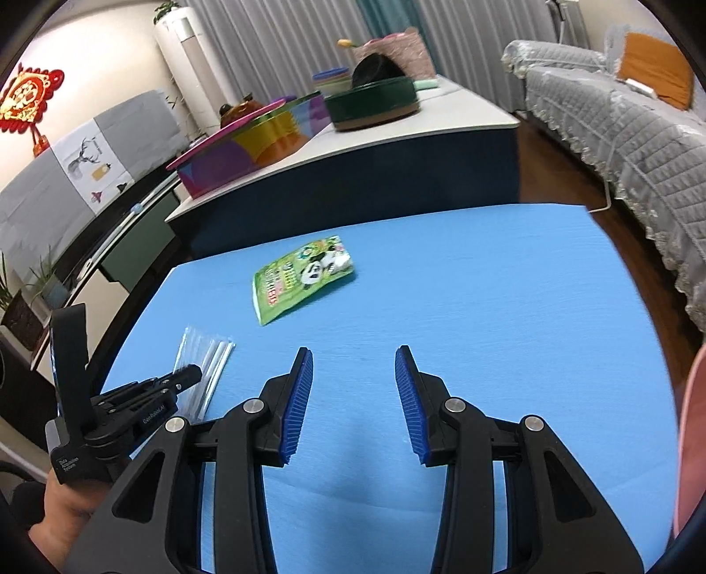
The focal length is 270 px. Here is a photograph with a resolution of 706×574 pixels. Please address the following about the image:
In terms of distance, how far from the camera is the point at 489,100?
57.31 inches

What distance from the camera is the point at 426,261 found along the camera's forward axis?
25.6 centimetres

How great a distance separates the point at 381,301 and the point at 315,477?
0.16 m

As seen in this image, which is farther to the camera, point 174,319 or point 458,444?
point 174,319

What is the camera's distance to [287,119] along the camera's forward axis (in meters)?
0.33

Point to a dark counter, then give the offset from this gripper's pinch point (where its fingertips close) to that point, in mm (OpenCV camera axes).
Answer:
[353, 177], offset (0, -170, 174)

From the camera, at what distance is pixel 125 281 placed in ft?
3.10

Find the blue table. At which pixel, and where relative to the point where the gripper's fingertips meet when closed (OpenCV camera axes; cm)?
(508, 309), offset (12.1, -2.1, 6.0)

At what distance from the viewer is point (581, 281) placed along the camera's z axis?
0.574 feet

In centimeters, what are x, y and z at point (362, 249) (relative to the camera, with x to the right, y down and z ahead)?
(1.1, -4.5, 30.3)

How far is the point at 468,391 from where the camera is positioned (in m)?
0.16

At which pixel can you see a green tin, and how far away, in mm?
(375, 104), 299 mm

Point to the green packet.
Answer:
(302, 278)

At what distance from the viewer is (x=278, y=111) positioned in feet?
1.02

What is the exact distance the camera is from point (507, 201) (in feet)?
0.91

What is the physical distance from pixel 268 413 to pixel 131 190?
1.64 meters

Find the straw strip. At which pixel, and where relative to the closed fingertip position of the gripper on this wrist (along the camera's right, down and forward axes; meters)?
(205, 367), offset (-0.157, 0.045, 0.120)

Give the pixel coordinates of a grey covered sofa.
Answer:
[618,133]

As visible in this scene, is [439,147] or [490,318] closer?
[490,318]

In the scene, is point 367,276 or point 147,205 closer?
point 367,276

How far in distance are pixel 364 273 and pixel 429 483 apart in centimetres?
20.1

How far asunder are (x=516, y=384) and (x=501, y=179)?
228mm

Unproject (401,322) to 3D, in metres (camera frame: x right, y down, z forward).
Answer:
(0.040, 0.027, 0.218)
